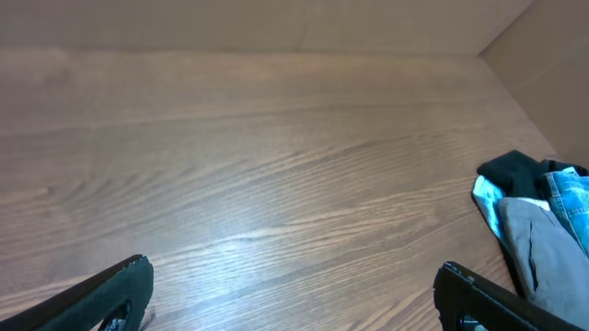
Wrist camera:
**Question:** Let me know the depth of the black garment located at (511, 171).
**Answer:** 66.7 cm

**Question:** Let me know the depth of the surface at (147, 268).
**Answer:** 9.3 cm

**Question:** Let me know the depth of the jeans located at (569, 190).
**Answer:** 63.8 cm

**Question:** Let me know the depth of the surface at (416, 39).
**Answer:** 77.7 cm

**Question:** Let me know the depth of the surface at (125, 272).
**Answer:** 8.1 cm

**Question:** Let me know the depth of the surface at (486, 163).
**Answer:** 68.4 cm

